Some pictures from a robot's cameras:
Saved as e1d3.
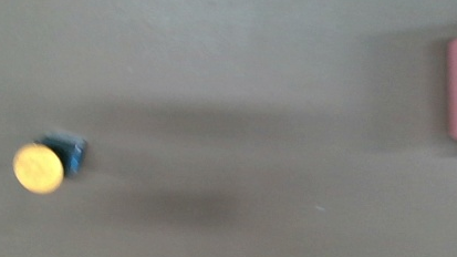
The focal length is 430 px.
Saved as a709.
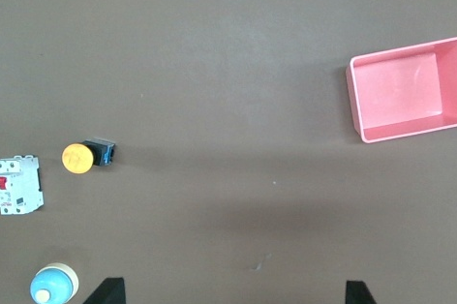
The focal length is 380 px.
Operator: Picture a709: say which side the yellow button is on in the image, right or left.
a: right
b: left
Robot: b: left
